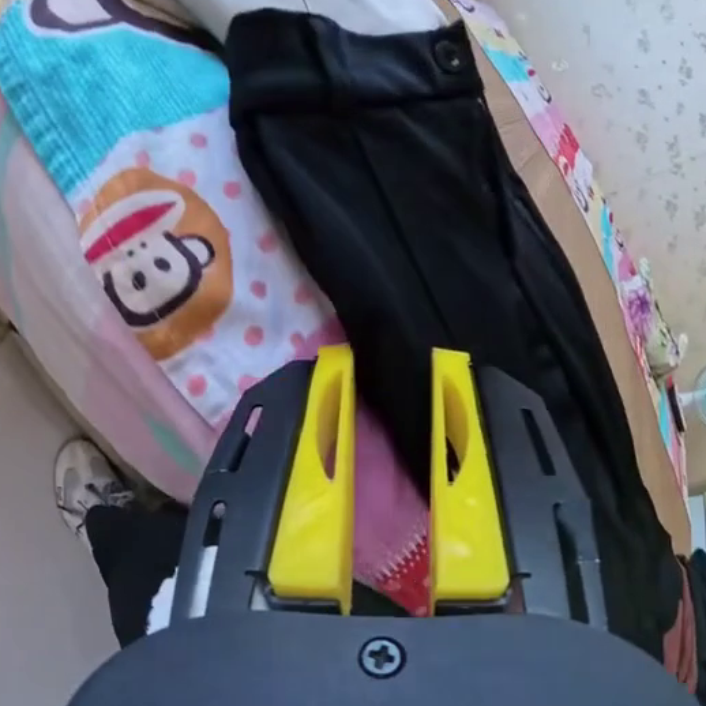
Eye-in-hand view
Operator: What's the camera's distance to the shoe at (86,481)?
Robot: The depth is 62 centimeters.
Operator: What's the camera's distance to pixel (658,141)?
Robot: The depth is 124 centimeters.
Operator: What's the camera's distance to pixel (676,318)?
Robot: The depth is 161 centimeters.
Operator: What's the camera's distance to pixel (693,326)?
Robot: The depth is 157 centimeters.
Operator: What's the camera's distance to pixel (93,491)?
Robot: The depth is 62 centimeters.
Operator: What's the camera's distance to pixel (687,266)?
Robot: The depth is 145 centimeters.
